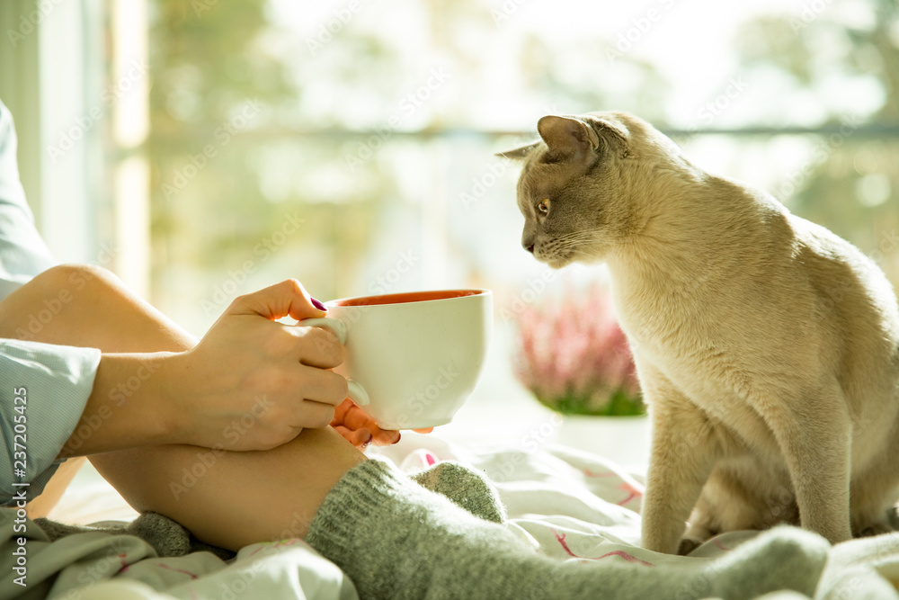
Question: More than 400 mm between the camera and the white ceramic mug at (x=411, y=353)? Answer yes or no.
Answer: yes

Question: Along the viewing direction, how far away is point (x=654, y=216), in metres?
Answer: 0.886

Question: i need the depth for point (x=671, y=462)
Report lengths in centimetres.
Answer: 92.1

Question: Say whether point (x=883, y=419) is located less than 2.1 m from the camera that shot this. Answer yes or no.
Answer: yes

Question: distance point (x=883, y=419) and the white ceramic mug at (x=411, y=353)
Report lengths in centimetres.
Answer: 45.0

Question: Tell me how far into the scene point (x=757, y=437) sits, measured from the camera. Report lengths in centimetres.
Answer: 87.8

